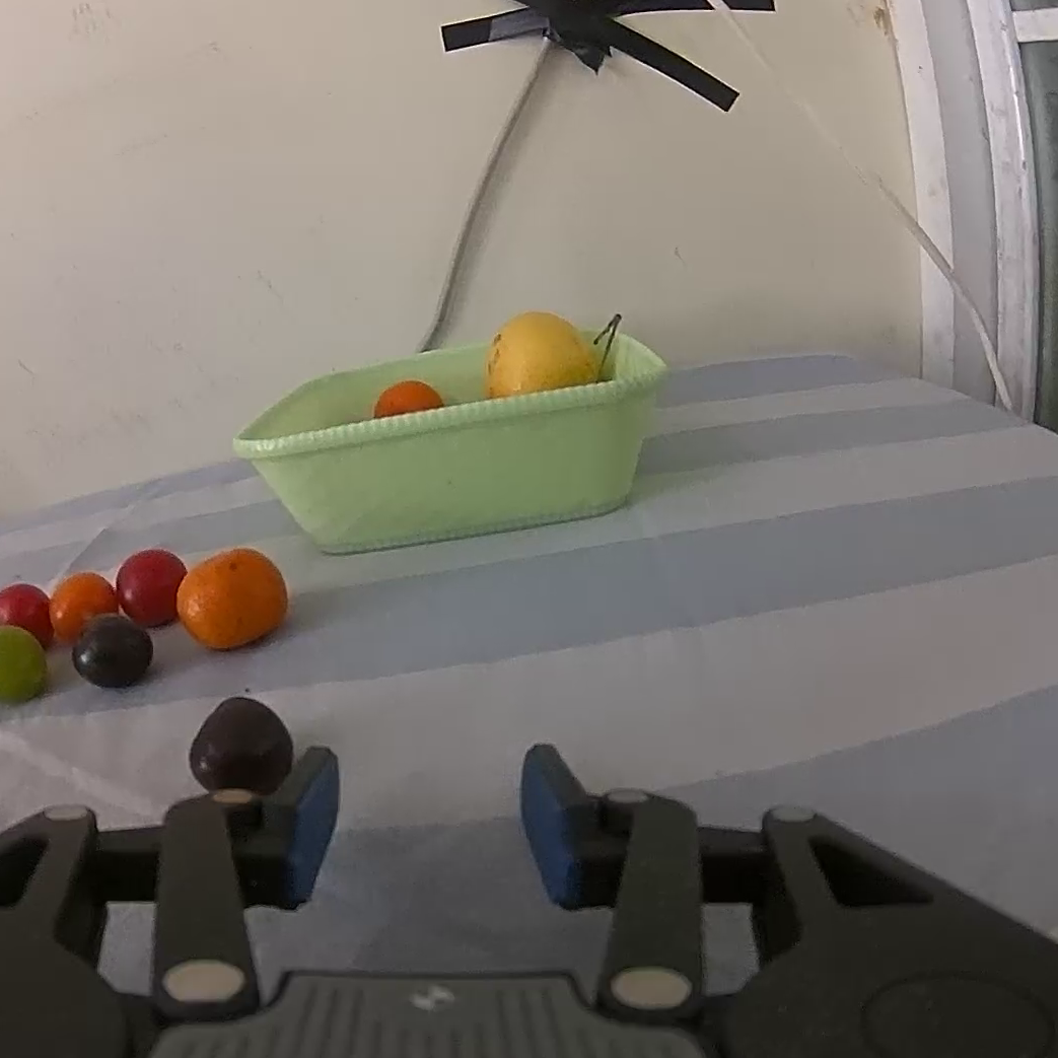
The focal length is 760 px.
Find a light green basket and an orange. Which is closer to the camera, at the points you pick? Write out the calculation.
Light green basket: pixel (481, 464), depth ≈ 26.8 cm
Orange: pixel (232, 596), depth ≈ 23.7 cm
Comparison: 23.7 < 26.8
Closer to the camera: orange
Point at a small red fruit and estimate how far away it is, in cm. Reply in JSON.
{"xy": [18, 606], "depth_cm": 26.7}
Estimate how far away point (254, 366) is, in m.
0.489
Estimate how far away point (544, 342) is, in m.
0.343
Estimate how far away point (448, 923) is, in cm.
14.0
